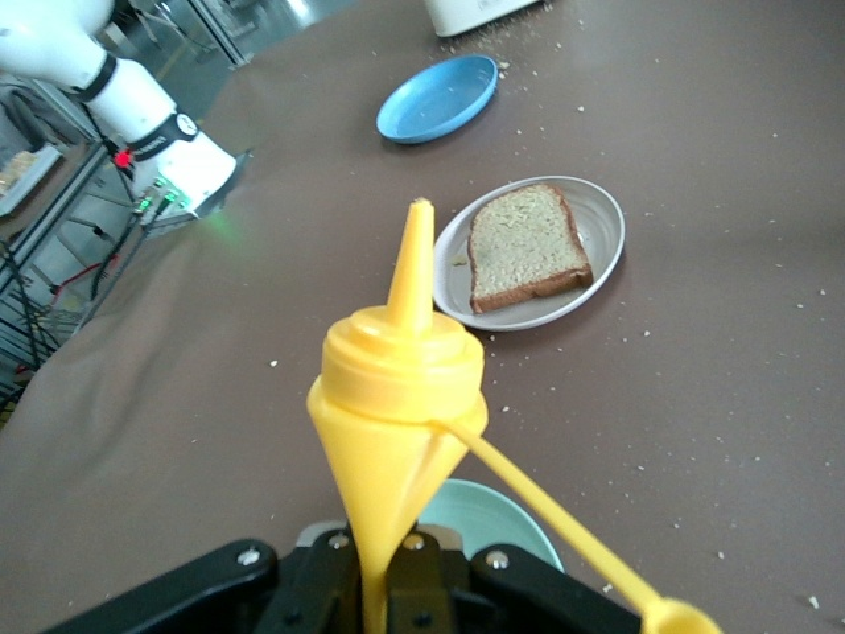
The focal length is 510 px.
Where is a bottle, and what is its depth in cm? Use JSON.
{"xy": [394, 411], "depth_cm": 10.9}
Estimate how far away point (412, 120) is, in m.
0.79
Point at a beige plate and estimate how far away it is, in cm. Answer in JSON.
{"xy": [601, 251], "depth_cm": 47.2}
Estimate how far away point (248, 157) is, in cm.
101.2
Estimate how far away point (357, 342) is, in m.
0.11
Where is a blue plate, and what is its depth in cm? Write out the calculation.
Pixel: (439, 99)
Edges: (379, 134), (498, 68)
Size in the image = √((498 − 379)² + (134 − 68)²) = 136 px
True size ≈ 19.8 cm
Distance from the camera = focal length × true size / size in the image = 510 × 19.8 / 136 = 74.2 cm
